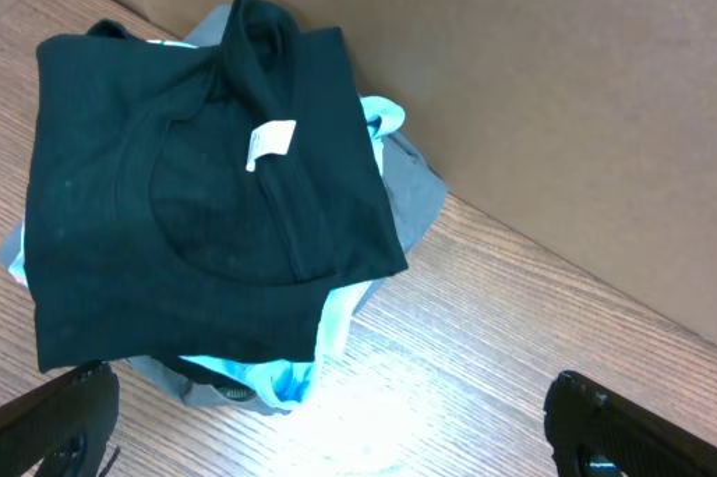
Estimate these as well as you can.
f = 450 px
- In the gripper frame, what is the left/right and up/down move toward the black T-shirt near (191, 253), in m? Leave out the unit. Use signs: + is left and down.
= (+0.082, +0.055)
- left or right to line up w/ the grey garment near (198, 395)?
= left
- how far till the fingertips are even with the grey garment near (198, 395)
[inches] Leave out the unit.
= 6.2
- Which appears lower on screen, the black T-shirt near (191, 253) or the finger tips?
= the finger tips
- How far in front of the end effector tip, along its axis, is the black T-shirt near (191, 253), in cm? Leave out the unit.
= 15.5
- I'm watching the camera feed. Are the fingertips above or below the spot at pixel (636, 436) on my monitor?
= above
